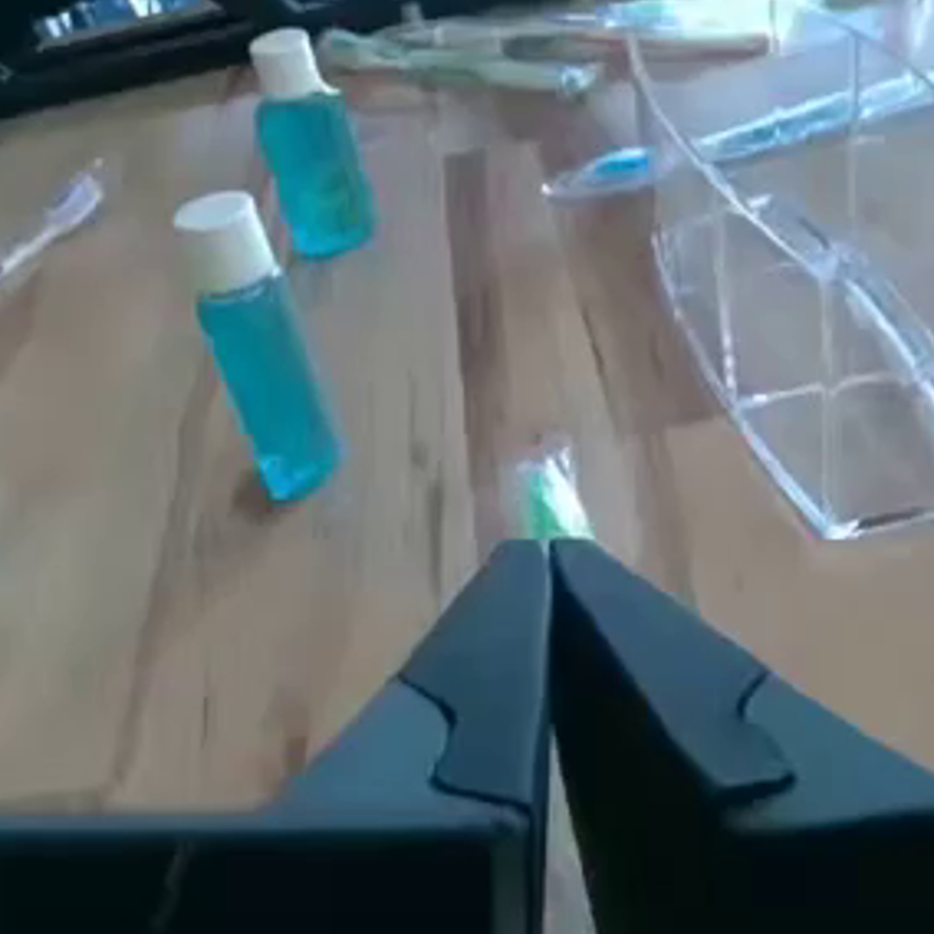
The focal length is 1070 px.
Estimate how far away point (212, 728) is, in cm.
25.2
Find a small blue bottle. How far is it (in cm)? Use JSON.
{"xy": [245, 297], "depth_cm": 28.2}
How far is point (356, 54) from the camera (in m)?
0.619
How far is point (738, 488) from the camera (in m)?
0.282
